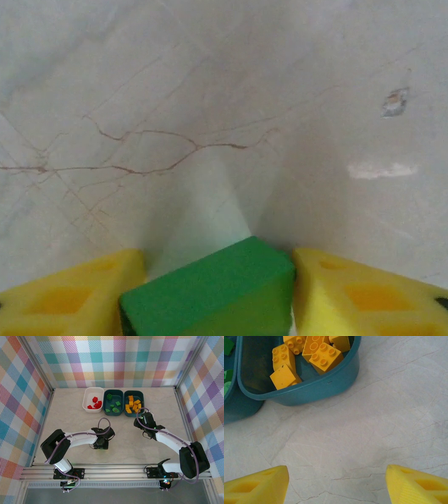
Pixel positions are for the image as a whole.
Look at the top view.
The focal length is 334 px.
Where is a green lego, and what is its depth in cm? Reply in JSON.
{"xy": [209, 300], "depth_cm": 6.9}
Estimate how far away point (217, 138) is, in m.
0.081
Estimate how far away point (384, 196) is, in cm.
8.6
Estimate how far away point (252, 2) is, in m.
0.071
